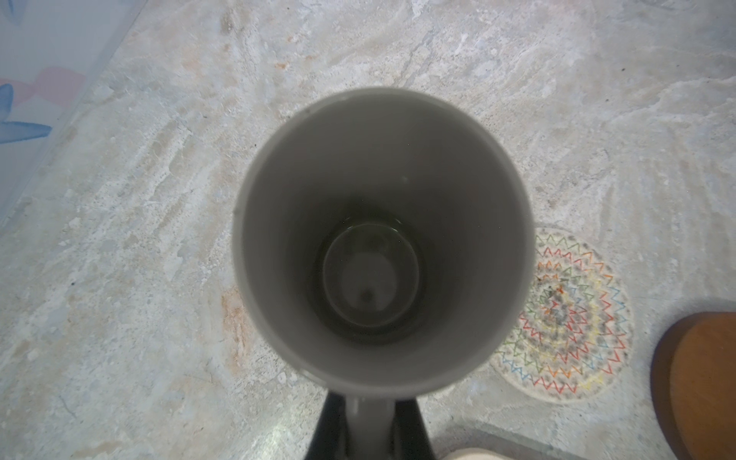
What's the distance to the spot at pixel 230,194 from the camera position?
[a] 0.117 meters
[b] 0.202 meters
b
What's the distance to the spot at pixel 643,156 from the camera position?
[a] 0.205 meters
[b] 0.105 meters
a
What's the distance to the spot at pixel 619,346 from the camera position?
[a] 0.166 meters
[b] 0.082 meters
a
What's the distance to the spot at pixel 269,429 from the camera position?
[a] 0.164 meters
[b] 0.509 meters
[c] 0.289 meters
a
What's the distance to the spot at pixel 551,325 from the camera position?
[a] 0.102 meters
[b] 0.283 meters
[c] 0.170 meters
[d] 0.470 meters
c
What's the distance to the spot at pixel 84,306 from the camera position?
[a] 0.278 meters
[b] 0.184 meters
b
